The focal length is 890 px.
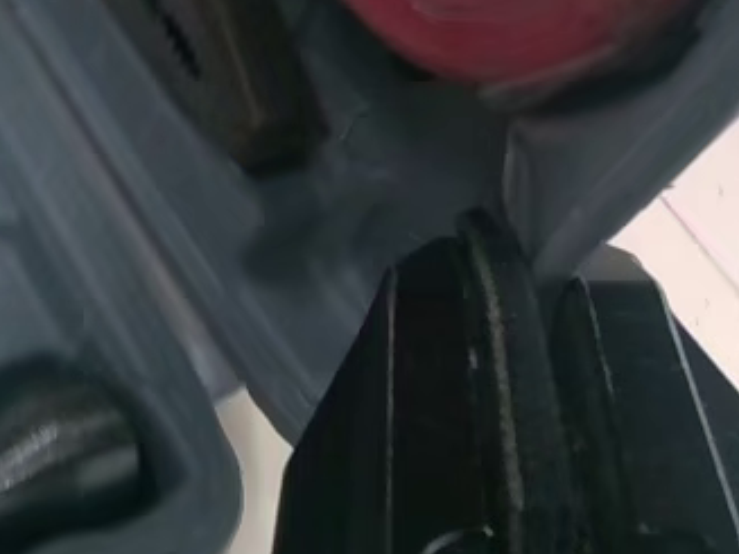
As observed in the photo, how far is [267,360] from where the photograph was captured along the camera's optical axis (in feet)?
0.371

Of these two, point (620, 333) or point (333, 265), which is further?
point (333, 265)

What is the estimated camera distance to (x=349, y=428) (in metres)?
0.065

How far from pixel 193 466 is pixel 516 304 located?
0.179 feet

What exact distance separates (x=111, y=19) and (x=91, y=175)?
2.0cm

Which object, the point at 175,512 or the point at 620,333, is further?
the point at 175,512

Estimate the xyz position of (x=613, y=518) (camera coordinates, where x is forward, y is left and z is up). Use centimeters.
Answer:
(5.7, -1.6, -1.6)

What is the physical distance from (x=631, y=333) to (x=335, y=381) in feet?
0.078

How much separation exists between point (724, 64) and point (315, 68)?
0.176ft

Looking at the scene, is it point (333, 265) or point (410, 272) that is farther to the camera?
point (333, 265)

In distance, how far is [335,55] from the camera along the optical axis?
10.2cm

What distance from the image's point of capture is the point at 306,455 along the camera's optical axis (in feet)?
0.217

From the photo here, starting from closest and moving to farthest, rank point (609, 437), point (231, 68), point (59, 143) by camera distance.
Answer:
point (609, 437) → point (231, 68) → point (59, 143)

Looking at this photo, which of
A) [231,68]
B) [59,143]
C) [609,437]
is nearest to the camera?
[609,437]

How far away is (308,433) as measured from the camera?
0.068 meters

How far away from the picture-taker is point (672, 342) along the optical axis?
69mm

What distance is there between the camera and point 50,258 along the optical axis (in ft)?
0.388

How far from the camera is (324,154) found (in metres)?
0.105

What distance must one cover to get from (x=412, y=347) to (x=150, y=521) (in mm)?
50

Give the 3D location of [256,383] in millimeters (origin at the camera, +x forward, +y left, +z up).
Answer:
(116, 14, -13)

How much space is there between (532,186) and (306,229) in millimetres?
36

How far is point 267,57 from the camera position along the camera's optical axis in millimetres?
100

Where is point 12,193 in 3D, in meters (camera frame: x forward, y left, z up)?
(0.120, 0.046, 0.011)
